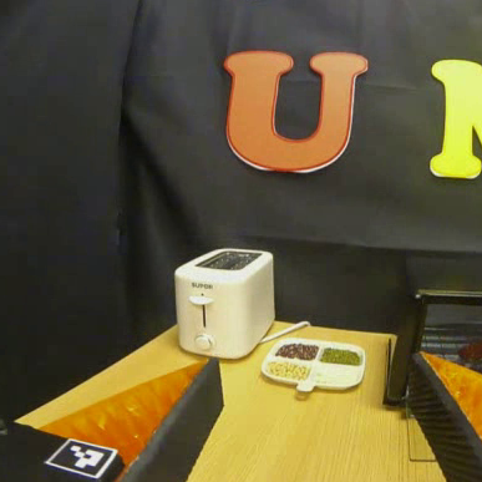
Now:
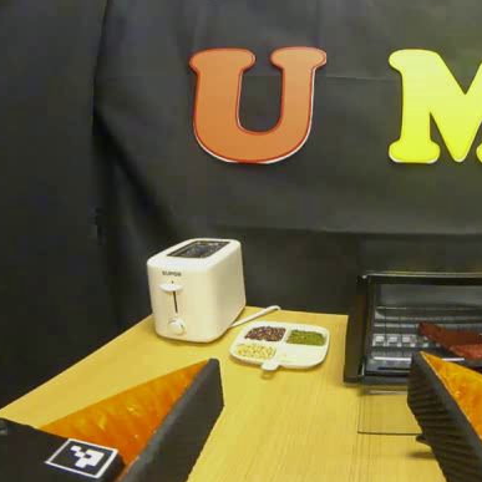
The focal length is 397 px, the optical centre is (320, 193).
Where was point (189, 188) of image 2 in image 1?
[220, 196]
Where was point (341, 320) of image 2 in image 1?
[380, 340]
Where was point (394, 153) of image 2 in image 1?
[435, 167]
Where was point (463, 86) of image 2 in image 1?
out of view
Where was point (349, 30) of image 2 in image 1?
[391, 38]
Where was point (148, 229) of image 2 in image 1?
[174, 237]
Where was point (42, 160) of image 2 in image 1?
[65, 158]
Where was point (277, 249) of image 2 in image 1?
[311, 263]
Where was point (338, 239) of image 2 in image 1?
[374, 254]
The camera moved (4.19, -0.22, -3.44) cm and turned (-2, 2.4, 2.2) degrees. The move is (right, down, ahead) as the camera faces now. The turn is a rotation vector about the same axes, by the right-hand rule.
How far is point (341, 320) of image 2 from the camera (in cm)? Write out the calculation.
Match in image 1: (380, 340)
Lens distortion: too large to triangulate
Depth by eye ≈ 71.8 cm
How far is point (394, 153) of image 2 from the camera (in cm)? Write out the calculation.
Match in image 1: (435, 167)
Lens distortion: too large to triangulate
Depth by eye ≈ 81.0 cm
